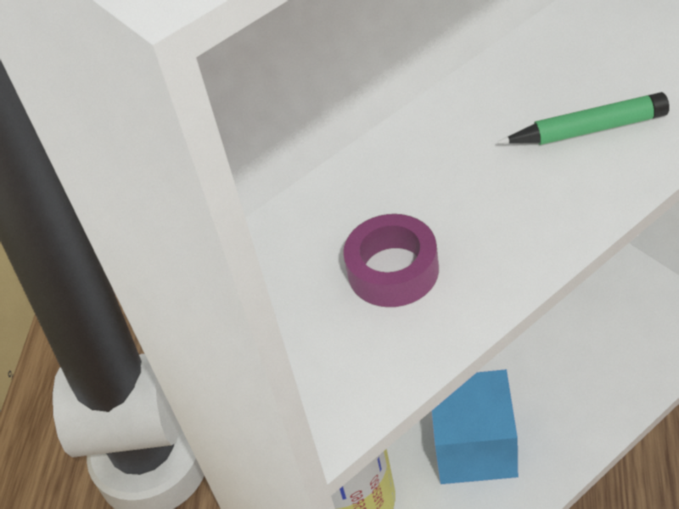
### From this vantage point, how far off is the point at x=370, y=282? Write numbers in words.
Twenty-one inches

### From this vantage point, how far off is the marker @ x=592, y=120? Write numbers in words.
Twenty-three inches

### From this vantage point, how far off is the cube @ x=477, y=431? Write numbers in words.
Twenty-eight inches

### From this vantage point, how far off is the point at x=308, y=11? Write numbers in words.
Twenty-one inches

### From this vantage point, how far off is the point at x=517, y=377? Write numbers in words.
Thirty-two inches

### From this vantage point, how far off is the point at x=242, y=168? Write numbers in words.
Twenty-three inches

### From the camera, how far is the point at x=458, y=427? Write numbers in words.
Twenty-eight inches

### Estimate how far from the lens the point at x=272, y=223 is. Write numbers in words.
Twenty-three inches

